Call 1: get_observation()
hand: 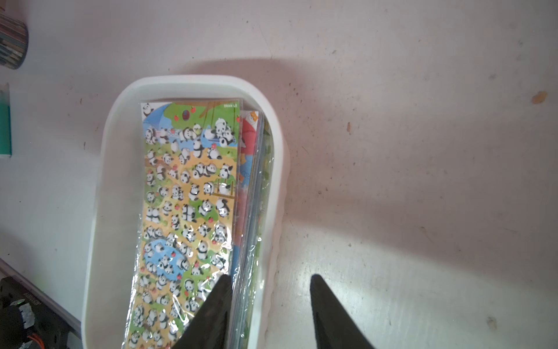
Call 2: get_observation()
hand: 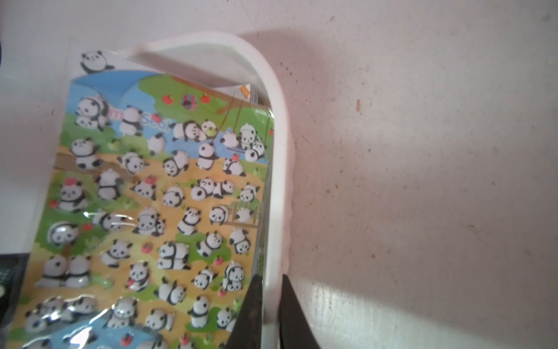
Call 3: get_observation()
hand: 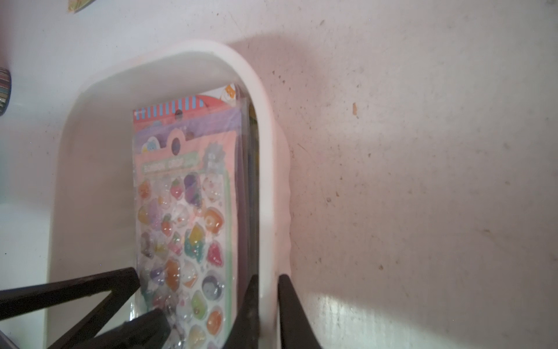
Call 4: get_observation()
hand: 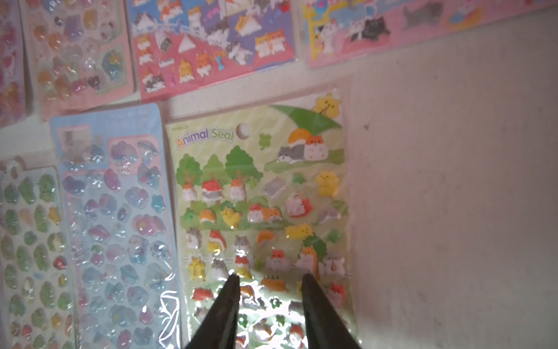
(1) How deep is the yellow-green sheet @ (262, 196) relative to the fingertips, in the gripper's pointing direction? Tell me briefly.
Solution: 1.0 in more.
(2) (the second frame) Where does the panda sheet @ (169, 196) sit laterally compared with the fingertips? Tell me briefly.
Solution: Just about 2.2 in left.
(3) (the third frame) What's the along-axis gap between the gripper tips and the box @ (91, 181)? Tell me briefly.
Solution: Roughly 2.7 in.
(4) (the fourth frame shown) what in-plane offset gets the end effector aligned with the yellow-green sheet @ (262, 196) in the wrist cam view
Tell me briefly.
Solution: 0.2 in left and 1.2 in up, roughly.
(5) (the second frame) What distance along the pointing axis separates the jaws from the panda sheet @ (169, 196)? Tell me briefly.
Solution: Estimated 1.1 in.
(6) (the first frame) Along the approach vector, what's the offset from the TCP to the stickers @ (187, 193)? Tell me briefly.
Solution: 3.3 in along the approach axis.
